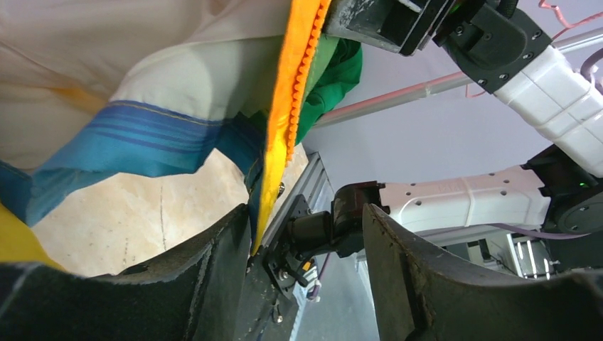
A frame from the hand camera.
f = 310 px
[request] Please compare the point at (320,179) and the point at (451,219) and say which is nearer to the camera.
[reply] Closer: the point at (451,219)
[request] Tell me which of the point at (502,107) and the point at (525,285) is more distant from the lens.
[reply] Probably the point at (502,107).
[request] Which is nearer in depth, the point at (463,175) or the point at (162,240)?
[reply] Pretty sure it's the point at (162,240).
[request] how far away is the point at (453,128) from the camera in this shot
Give it in cm.
[reply] Close to 67.6 cm.
